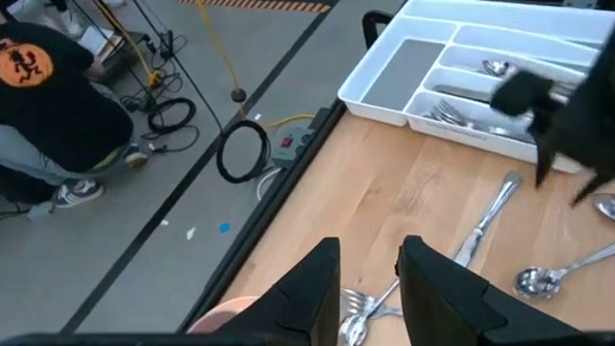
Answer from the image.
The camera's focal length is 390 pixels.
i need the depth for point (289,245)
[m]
0.55 meters
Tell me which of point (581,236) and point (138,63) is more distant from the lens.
point (138,63)
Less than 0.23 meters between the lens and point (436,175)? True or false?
false
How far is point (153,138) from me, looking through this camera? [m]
2.26 meters
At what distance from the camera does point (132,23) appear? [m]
3.23 meters
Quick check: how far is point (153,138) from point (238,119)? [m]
0.54 meters
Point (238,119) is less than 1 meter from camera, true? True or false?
false
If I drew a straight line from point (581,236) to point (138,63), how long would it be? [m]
2.94 meters
